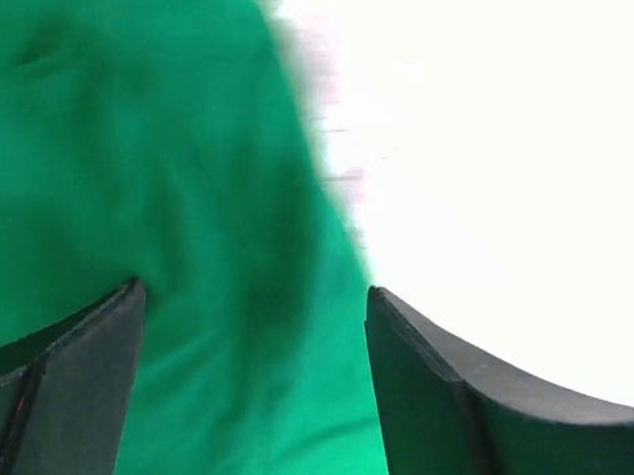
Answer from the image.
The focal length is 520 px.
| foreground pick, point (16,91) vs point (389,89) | point (16,91) |
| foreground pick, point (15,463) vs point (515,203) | point (15,463) |
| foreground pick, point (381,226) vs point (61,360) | point (61,360) |
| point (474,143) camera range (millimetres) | 224 |
